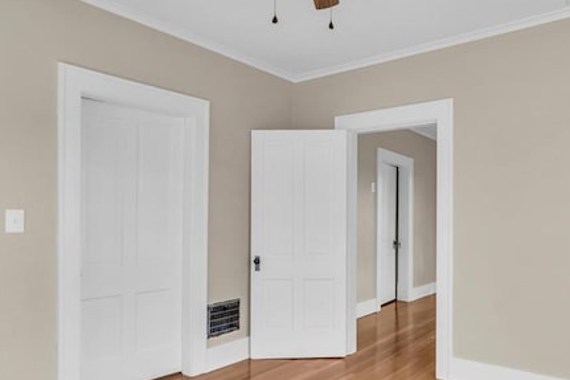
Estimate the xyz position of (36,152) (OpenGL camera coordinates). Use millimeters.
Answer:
(-1454, 211, -2880)

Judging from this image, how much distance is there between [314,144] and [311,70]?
80 cm

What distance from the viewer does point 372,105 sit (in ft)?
13.4

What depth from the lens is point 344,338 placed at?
4.05 meters

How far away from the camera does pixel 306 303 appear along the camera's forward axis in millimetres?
4117

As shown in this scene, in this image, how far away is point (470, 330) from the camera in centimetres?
331

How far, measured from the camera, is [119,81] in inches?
130

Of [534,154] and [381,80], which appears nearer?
[534,154]

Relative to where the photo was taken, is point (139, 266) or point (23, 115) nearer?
point (23, 115)

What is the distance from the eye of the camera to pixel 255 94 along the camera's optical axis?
14.2 ft

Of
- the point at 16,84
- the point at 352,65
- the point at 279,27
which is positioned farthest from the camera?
the point at 352,65

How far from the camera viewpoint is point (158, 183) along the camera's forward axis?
148 inches

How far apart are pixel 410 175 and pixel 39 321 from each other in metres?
5.24

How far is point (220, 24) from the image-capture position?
11.7ft

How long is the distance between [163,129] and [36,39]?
109 cm

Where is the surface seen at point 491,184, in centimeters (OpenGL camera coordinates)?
(154, 4, -328)

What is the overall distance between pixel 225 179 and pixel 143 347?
1.49m

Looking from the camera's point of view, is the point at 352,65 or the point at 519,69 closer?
the point at 519,69

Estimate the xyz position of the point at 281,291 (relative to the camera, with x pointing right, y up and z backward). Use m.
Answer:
(-0.03, -0.93, -4.12)

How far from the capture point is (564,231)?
2927 mm

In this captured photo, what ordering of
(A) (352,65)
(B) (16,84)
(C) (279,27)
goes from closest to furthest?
1. (B) (16,84)
2. (C) (279,27)
3. (A) (352,65)

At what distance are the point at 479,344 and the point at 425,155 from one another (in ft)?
14.4

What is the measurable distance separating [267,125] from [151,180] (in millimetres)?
1261
